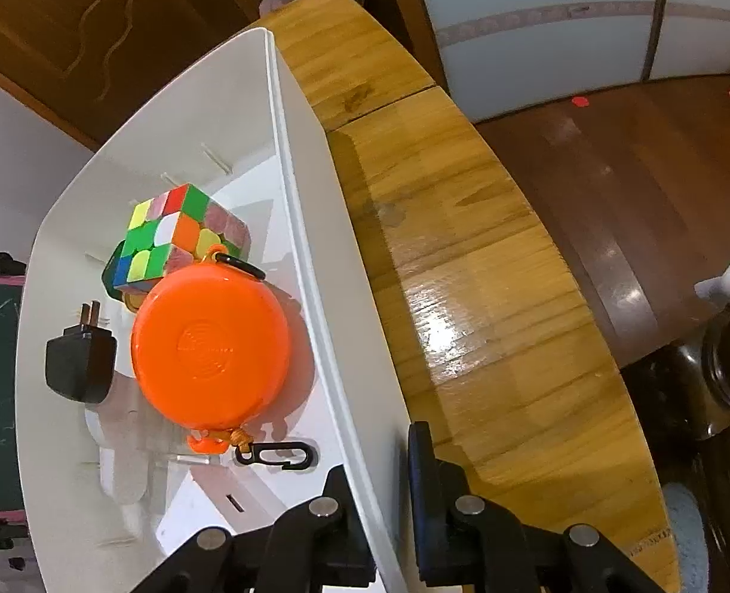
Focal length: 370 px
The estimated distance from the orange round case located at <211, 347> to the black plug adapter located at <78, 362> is 7.8 centimetres.
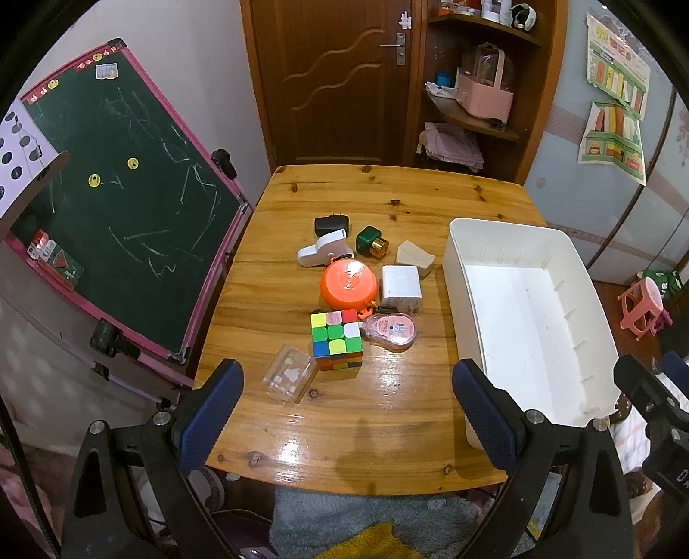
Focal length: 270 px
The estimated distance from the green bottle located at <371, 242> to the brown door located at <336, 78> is 122.6 centimetres.
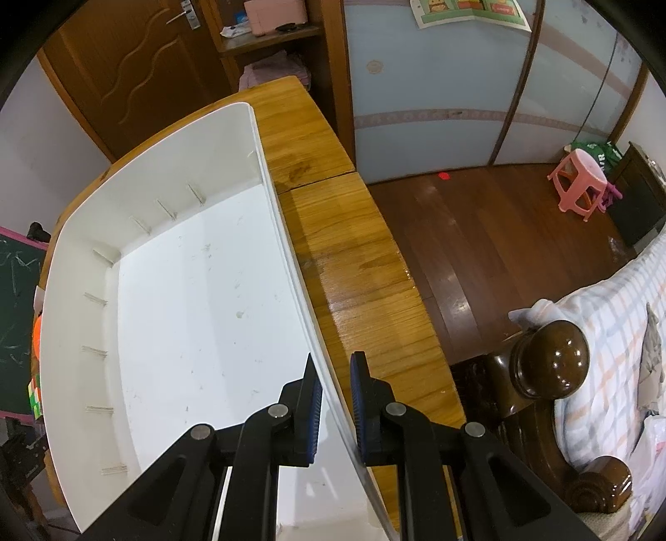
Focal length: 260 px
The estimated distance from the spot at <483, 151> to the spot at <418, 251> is 65.2 centimetres.
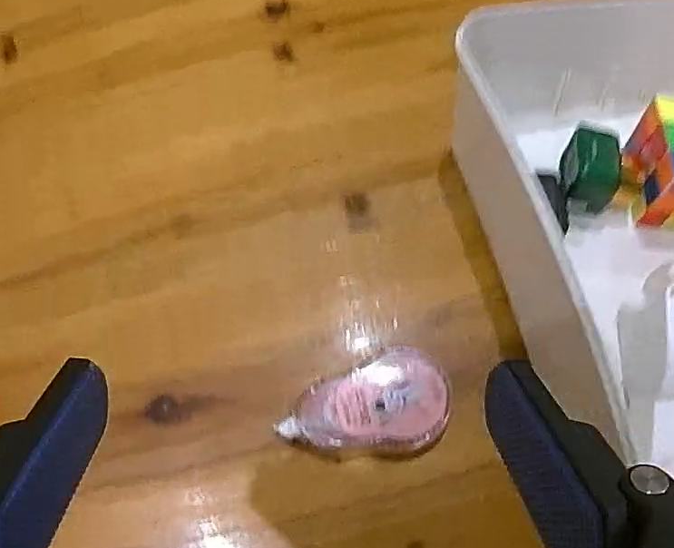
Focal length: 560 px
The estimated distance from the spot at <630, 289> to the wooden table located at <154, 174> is 28.1 centimetres.
